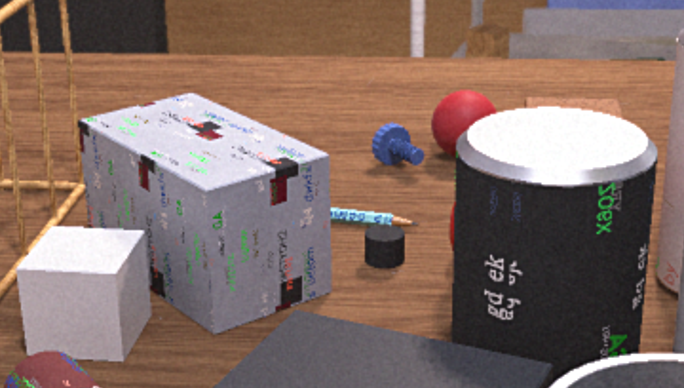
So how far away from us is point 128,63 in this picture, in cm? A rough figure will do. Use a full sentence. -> In this image, the depth of point 128,63 is roughly 95 cm.
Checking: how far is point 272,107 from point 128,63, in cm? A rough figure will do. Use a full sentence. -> The distance of point 272,107 from point 128,63 is about 15 cm.
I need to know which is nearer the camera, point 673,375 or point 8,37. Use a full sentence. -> In the depth comparison of point 673,375 and point 8,37, the closer one is point 673,375.
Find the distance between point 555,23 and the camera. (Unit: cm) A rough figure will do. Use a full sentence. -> From where the picture was taken, point 555,23 is about 198 cm away.
